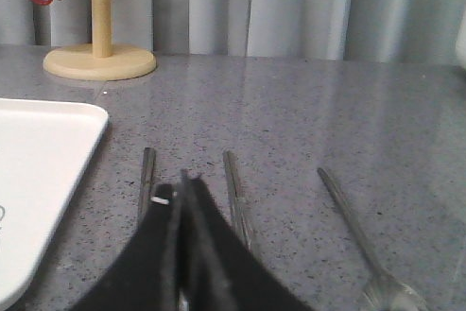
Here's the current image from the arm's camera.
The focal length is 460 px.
How much should the end effector move right or left, up or down, and forward or back to get to the spoon at (352,223) in cm? Number only. Use signs: + is right and down and forward.
(11.0, 11.5, 15.5)
from the fingertips, is the flat bar at (146,169) under 40 centimeters away
Return a boolean.
True
